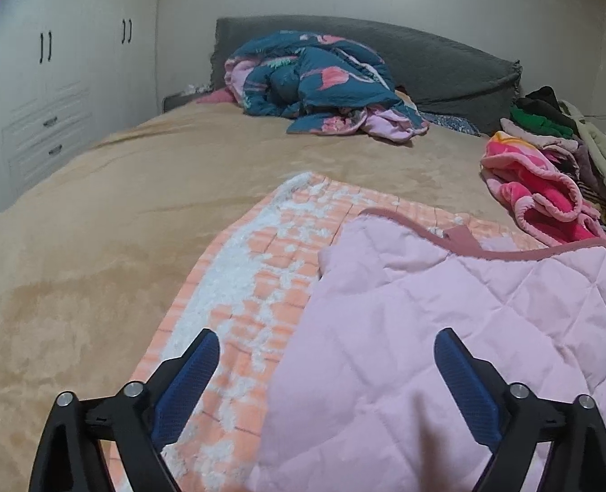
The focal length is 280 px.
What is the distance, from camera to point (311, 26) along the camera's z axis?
1.412m

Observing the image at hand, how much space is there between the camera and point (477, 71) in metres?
1.281

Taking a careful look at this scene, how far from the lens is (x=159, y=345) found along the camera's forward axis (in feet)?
0.809

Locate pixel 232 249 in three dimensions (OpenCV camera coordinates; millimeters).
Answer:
(-97, 4, 372)

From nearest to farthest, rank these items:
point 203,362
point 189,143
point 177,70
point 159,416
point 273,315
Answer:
point 159,416 < point 203,362 < point 273,315 < point 189,143 < point 177,70

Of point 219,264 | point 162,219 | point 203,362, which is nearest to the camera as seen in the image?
point 203,362

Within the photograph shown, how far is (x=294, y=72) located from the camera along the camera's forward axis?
0.979 metres

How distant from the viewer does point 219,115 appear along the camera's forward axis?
3.709ft

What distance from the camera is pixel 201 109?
48.99 inches

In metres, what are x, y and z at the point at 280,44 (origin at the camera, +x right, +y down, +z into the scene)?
(-0.131, -0.990, 1.099)

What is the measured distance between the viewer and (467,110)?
56.02 inches

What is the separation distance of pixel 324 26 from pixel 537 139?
4.857 ft

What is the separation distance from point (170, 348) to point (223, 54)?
6.642 ft

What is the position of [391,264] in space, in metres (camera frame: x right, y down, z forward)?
(0.073, 0.015, 0.221)

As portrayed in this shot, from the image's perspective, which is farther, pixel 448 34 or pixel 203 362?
pixel 448 34

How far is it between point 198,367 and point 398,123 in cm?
96.3

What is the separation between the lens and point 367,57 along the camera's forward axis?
1.049m

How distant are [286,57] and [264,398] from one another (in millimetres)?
1329

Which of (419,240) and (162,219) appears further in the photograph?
(162,219)

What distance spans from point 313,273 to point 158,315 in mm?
195

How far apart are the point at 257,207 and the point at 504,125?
5.876 ft

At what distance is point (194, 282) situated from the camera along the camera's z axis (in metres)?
0.323

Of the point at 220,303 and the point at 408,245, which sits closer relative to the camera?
the point at 408,245
